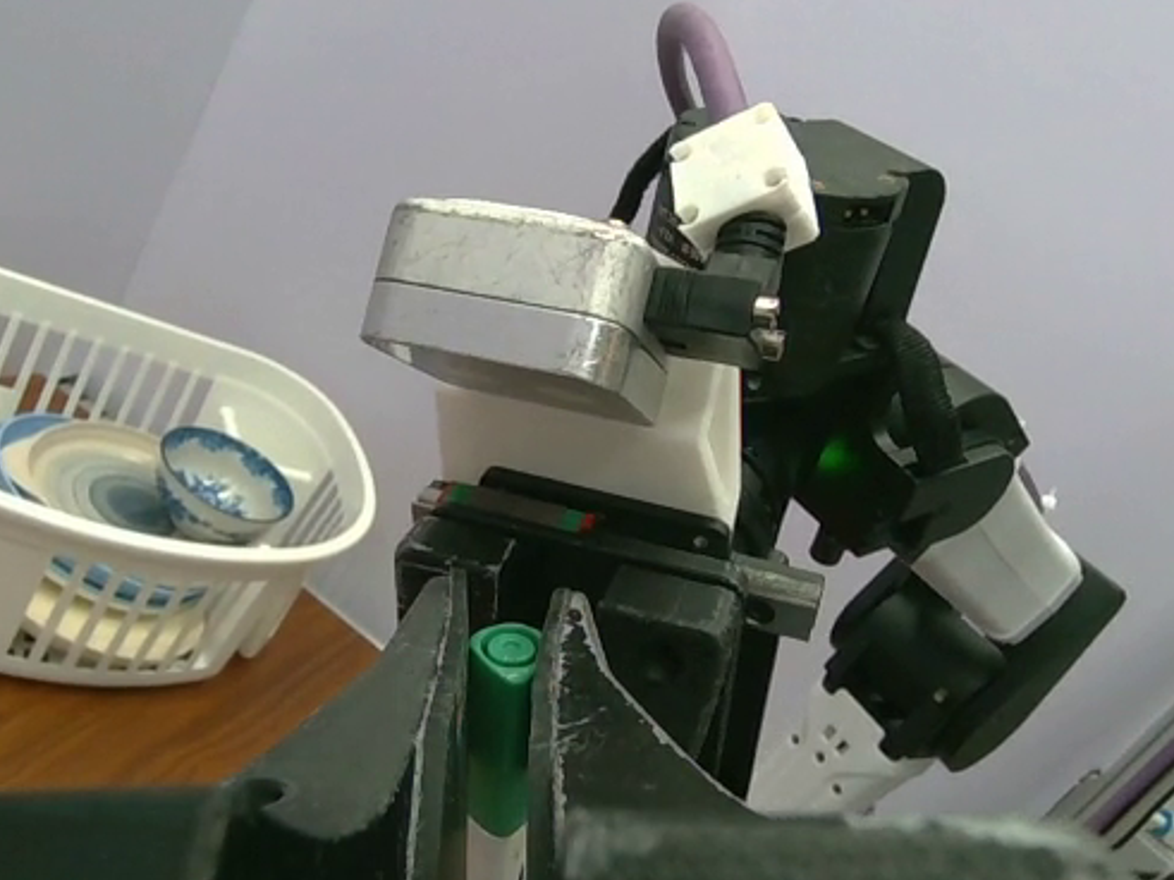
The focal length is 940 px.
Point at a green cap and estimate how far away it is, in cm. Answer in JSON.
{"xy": [503, 651], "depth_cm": 11.9}
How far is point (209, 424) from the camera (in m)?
0.881
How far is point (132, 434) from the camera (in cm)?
78.6
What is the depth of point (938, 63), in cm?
67.6
